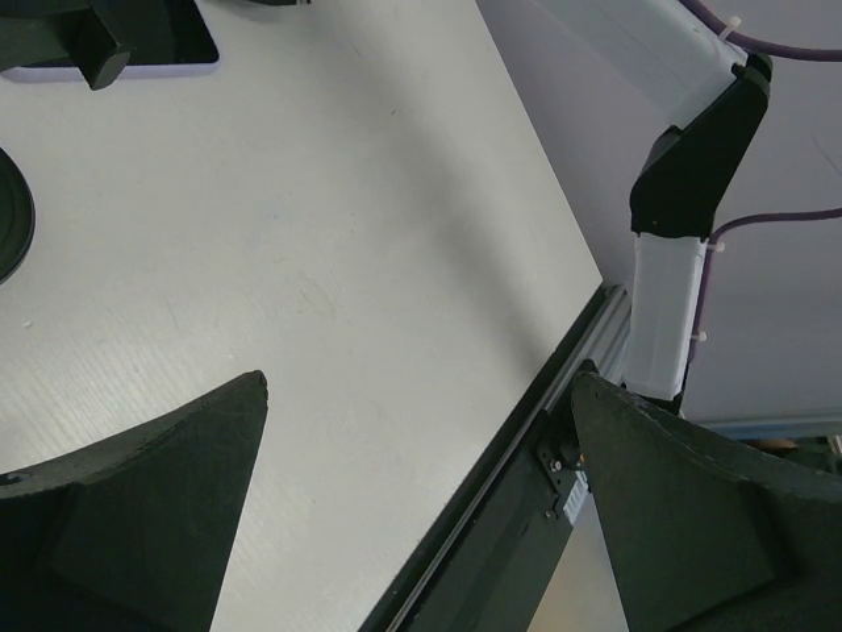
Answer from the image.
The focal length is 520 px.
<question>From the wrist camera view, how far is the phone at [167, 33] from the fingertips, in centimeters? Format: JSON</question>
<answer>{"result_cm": 37.0}</answer>
